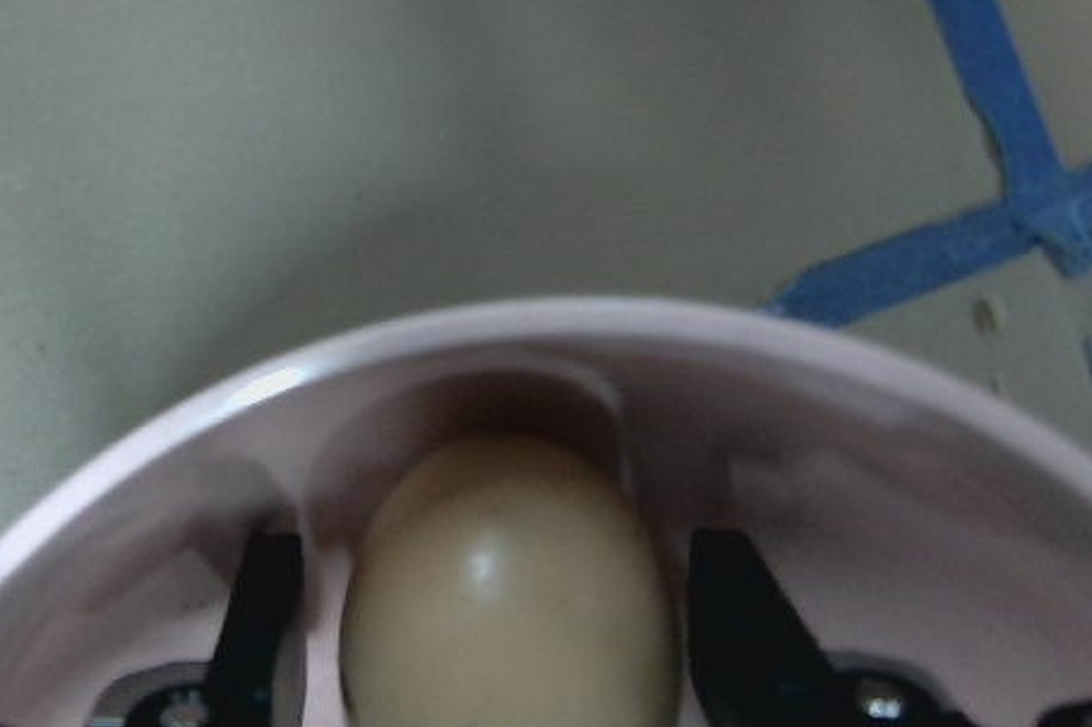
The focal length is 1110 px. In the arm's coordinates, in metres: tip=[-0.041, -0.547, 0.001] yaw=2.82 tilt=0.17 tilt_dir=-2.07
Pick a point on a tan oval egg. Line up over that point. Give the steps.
Tan oval egg: pixel (510, 646)
Spot straight below the gripper: (493, 600)
Error right in the image ≈ 0.000 m
Error up in the image ≈ 0.001 m
Image right, in the arm's axes = (cos(yaw), sin(yaw)) = (cos(2.82), sin(2.82)) = (-0.949, 0.316)
Image up, in the arm's axes = (-sin(yaw), cos(yaw)) = (-0.316, -0.949)
Move = error right · image right + error up · image up = 0.000 · (-0.949, 0.316) + 0.001 · (-0.316, -0.949) = (0.000, -0.001) m
Target = tip + move = (-0.041, -0.547) + (0.000, -0.001) = (-0.041, -0.548) m
Length of the move = √(0.000² + (-0.001)²) = 0.001 m
Lined up to begin with (within 0.02 m)? 0.001 < 0.02, so yes
